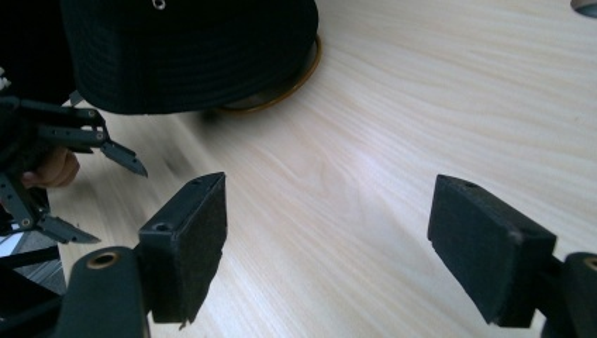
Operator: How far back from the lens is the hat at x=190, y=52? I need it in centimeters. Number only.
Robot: 24.9
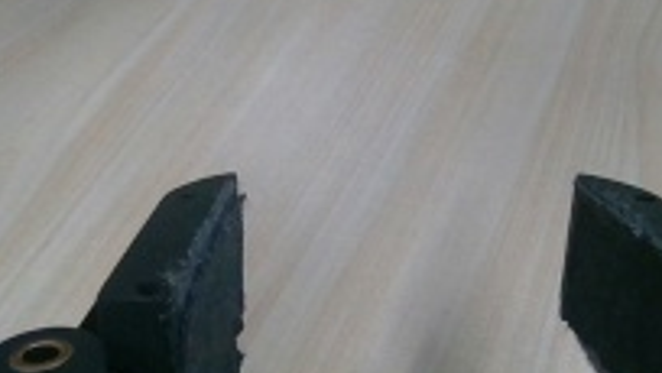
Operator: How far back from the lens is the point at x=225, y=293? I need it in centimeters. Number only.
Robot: 9.2
